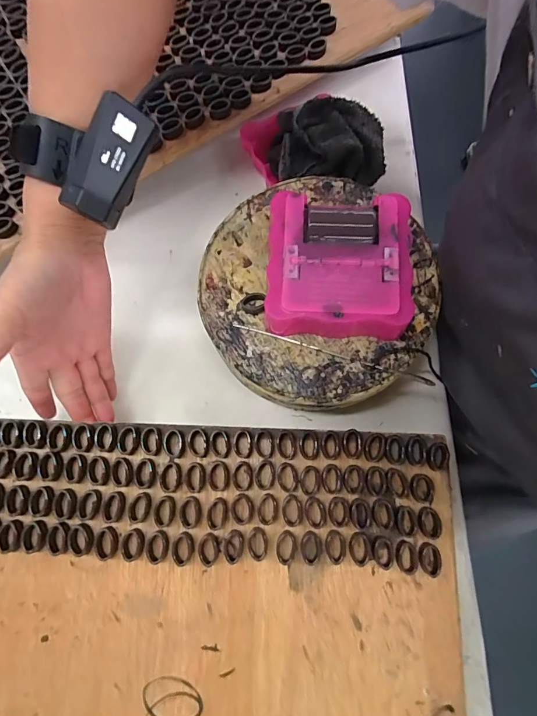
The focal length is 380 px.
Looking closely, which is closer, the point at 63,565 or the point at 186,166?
the point at 63,565

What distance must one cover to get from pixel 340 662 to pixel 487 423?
0.198 m

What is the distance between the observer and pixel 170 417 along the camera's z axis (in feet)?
1.109

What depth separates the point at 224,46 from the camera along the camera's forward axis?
0.402m

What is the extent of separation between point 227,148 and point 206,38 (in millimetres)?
104

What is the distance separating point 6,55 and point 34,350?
1.085 ft

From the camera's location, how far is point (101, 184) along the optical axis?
224mm

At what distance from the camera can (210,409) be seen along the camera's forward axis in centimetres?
34.1

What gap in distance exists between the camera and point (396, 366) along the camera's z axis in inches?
11.72

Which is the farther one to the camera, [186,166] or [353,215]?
[186,166]

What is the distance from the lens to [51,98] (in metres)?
0.237

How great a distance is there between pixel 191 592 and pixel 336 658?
0.365 ft

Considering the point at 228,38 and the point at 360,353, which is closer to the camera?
the point at 360,353

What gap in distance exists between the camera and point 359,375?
0.296 meters

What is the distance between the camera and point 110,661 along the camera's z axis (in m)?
0.257

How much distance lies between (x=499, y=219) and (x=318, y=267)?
0.396 ft

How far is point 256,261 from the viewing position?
327 mm

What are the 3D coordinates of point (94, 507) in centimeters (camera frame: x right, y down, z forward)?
(-12.7, 10.9, 27.9)

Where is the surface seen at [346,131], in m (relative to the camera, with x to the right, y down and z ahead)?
(0.073, -0.213, 0.368)

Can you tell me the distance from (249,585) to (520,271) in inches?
10.24

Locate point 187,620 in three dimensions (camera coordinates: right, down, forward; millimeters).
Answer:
(-57, 184, 264)
